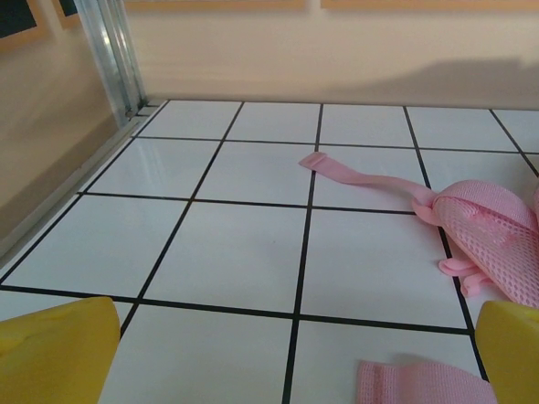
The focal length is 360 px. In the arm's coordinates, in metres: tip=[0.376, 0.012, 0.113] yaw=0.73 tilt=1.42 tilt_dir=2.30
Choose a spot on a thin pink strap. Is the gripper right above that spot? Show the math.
Thin pink strap: at (364, 179)
Where the gripper would land: below the picture
Offset right in the picture ~ 0.061 m
Offset up in the picture ~ 0.207 m
Picture right, in the arm's axes = (cos(yaw), sin(yaw)) = (cos(0.73), sin(0.73)) = (0.745, 0.667)
Picture up, in the arm's axes = (-sin(yaw), cos(yaw)) = (-0.667, 0.745)
Move = offset right * picture right + offset up * picture up = 0.061 * (0.745, 0.667) + 0.207 * (-0.667, 0.745) = (-0.093, 0.195) m
Goal = tip + move = (0.376, 0.012) + (-0.093, 0.195) = (0.283, 0.207) m
Length of the move = sqrt((-0.093)**2 + 0.195**2) = 0.216 m
Lined up (within 0.02 m)? 0.216 >= 0.02, so no
